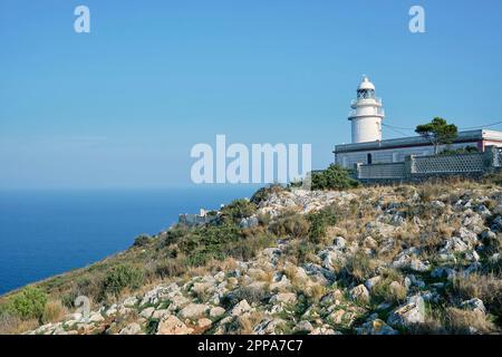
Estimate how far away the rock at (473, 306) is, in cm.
544.1
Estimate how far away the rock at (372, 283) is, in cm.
684.8
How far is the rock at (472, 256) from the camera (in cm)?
758.6
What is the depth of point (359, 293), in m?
6.53
